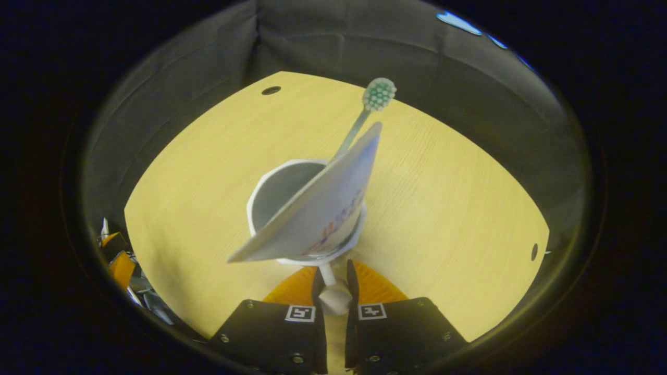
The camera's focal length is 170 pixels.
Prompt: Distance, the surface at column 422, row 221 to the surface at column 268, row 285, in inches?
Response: My estimate is 9.3 inches.

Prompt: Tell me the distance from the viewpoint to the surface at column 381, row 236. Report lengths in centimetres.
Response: It's about 20.5 centimetres away.

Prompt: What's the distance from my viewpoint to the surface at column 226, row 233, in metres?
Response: Looks like 0.207 metres.

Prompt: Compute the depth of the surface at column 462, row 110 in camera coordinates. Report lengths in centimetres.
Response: Roughly 27.4 centimetres.

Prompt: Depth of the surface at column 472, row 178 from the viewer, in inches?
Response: The camera is 9.5 inches from the surface at column 472, row 178.

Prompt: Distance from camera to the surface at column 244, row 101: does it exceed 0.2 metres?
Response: yes

